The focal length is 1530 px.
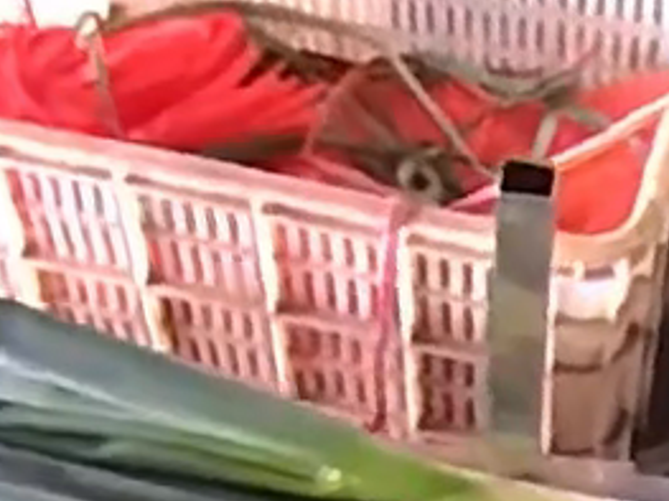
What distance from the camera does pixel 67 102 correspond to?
968mm

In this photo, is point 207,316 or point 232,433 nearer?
point 232,433

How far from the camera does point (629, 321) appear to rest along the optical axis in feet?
2.86

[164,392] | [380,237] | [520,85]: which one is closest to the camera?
[164,392]

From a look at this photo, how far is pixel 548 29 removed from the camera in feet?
3.71

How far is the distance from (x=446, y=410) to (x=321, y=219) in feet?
0.56

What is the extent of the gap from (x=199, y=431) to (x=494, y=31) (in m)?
0.50

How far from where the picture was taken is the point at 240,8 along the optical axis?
1213 mm

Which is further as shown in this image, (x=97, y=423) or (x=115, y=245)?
(x=115, y=245)

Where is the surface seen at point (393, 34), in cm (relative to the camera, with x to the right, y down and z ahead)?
(4.6, -16.9, 120.2)

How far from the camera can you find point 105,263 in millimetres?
952

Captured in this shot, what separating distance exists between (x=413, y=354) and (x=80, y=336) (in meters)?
0.23

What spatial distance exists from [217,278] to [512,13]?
340 mm

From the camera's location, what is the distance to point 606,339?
851mm

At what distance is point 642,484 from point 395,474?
0.14 m

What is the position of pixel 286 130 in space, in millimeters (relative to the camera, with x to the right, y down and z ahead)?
(-34, -85, 1096)

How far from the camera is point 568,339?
85.4 cm

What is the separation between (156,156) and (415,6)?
0.35 metres

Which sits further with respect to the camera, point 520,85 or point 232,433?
point 520,85

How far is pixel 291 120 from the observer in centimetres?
109.4

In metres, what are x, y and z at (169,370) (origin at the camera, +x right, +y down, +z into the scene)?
(-0.080, 0.058, 0.753)

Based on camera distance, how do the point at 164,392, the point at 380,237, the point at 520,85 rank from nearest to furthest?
1. the point at 164,392
2. the point at 380,237
3. the point at 520,85

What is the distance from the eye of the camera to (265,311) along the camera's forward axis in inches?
36.62
